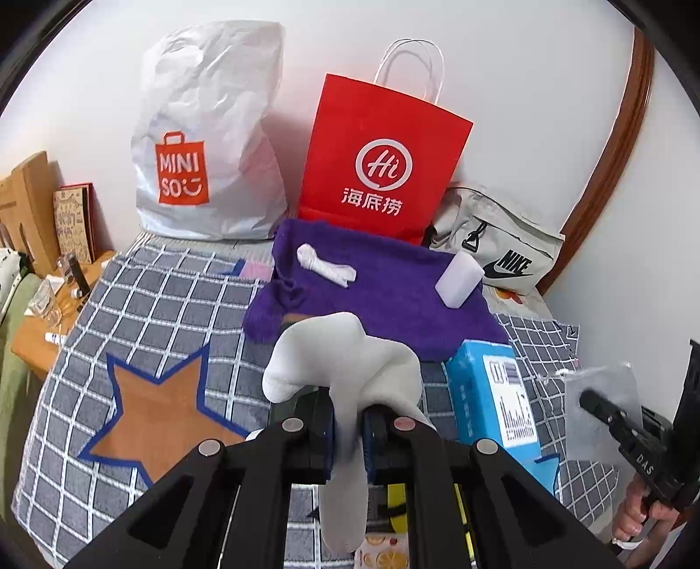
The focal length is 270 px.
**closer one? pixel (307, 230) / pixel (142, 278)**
pixel (142, 278)

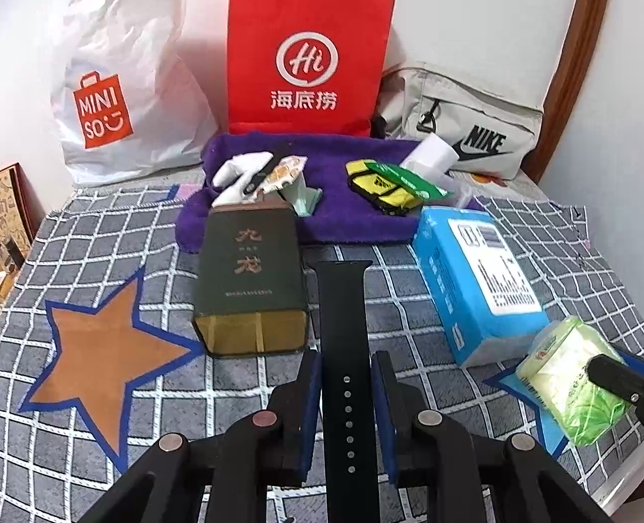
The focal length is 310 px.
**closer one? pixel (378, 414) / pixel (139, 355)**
pixel (378, 414)

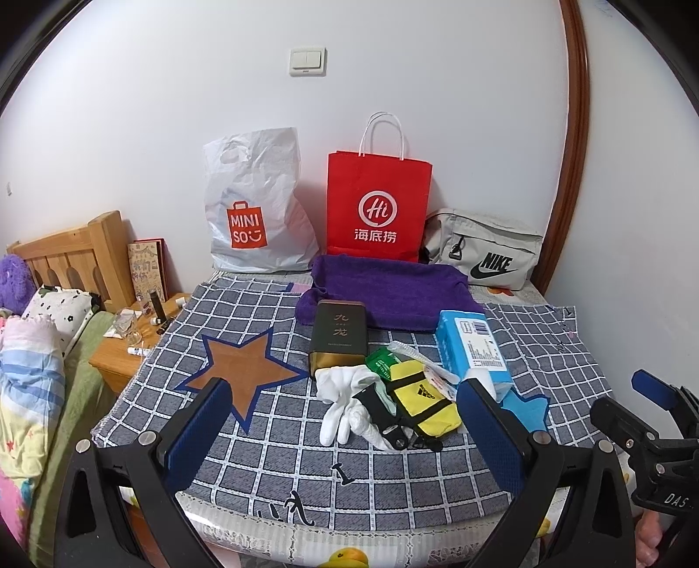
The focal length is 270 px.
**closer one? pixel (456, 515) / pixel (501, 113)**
pixel (456, 515)

